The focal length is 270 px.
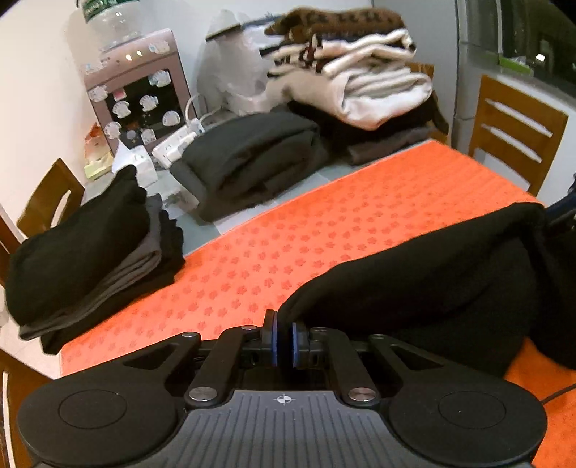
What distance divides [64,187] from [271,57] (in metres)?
0.69

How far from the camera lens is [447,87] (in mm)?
962

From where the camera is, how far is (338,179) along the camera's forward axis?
1.453ft

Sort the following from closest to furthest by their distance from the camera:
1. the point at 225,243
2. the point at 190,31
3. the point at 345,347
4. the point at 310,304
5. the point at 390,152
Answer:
the point at 345,347
the point at 310,304
the point at 225,243
the point at 390,152
the point at 190,31

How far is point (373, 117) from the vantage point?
0.41 m

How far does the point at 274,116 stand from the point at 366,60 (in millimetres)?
208

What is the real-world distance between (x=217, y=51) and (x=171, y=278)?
0.71 m

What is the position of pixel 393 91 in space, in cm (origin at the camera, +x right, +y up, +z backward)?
(20.2, 27.5, -43.9)

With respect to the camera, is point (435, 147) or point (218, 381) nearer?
point (218, 381)

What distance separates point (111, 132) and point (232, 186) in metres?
0.50

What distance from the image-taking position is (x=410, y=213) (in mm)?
360

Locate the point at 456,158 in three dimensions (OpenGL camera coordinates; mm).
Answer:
(352, 162, -472)

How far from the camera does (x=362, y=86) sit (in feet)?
1.35

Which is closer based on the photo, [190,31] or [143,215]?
[143,215]

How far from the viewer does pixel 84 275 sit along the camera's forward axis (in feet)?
0.85

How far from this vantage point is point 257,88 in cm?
63.6

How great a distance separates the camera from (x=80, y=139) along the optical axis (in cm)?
67.7

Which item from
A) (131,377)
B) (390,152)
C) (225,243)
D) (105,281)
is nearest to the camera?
(131,377)

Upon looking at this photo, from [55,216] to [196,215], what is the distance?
49.6 cm

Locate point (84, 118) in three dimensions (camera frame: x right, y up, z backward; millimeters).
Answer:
(-677, 402, -654)

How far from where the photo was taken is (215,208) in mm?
388

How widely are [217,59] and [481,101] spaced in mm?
1009

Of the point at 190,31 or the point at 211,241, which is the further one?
the point at 190,31
